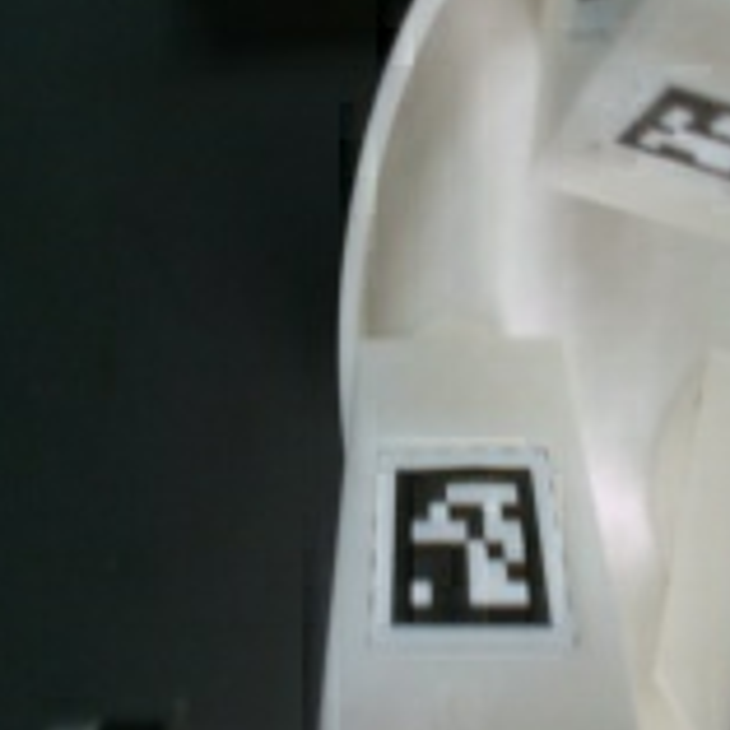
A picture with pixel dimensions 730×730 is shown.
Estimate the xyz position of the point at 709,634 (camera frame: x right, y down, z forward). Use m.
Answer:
(0.058, 0.026, 0.120)

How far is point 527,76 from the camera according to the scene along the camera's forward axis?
137 mm

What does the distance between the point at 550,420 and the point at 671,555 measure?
0.131 feet

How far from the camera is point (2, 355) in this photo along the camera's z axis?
0.16 meters

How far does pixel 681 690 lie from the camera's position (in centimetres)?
12.7

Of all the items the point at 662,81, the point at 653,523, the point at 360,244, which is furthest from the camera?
the point at 653,523

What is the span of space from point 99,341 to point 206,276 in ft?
0.08

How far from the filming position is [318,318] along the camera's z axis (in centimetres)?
15.8

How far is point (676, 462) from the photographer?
14.7 cm

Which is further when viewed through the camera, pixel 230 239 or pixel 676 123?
pixel 230 239

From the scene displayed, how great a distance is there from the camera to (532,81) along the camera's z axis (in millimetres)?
137

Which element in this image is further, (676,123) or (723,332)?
(723,332)

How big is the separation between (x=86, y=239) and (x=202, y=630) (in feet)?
0.18

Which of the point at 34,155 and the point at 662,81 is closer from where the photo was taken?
the point at 662,81

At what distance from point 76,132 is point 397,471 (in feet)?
0.29

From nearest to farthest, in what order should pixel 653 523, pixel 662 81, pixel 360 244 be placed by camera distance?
1. pixel 662 81
2. pixel 360 244
3. pixel 653 523

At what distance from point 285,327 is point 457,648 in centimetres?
8.2

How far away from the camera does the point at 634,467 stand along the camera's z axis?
149 millimetres

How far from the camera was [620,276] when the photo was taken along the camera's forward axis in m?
0.14

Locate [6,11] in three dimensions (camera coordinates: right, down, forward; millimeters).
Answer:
(-71, -40, 154)

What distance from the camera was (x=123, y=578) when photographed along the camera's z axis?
170 millimetres

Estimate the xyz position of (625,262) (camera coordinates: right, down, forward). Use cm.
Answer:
(5.2, -1.1, 14.3)
